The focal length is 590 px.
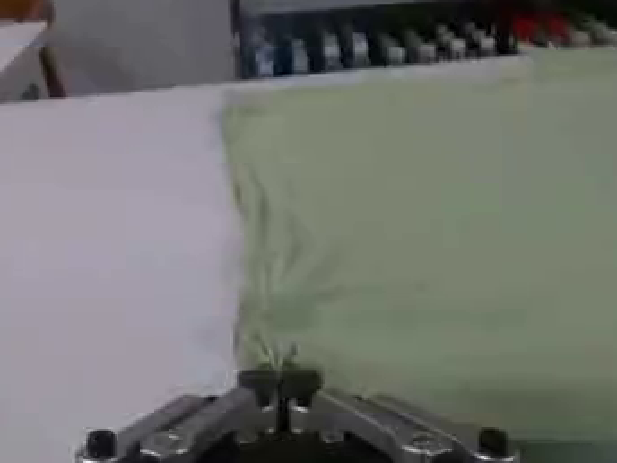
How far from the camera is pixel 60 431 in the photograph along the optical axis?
257 mm

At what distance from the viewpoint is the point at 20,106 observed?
1.949 feet

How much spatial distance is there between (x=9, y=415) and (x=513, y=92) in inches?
19.71

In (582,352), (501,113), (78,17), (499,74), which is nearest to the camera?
(582,352)

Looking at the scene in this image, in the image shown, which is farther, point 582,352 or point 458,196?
point 458,196

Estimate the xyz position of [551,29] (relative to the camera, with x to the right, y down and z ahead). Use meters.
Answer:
(0.557, -0.468, 1.439)

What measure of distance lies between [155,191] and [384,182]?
0.171m

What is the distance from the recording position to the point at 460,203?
0.413 meters

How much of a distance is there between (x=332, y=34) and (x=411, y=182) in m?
1.114

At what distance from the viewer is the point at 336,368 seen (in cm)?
28.7

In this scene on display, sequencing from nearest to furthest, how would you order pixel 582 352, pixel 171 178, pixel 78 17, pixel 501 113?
pixel 582 352 → pixel 171 178 → pixel 501 113 → pixel 78 17

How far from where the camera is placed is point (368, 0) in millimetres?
1302

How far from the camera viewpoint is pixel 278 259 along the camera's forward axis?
0.361m

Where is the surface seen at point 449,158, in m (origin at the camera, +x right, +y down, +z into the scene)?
(0.106, -0.056, 0.469)

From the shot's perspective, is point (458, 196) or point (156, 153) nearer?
point (458, 196)

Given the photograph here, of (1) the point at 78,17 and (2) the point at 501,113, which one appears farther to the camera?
(1) the point at 78,17

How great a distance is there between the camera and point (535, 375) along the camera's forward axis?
28.2 centimetres

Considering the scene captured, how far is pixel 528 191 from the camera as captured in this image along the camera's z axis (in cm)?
42.4

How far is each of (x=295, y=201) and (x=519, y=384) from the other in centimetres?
19.7

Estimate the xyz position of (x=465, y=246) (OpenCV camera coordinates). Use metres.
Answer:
(0.093, 0.009, 0.371)

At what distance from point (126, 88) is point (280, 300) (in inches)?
69.81

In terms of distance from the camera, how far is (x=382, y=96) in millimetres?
580

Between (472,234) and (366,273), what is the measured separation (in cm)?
7.9
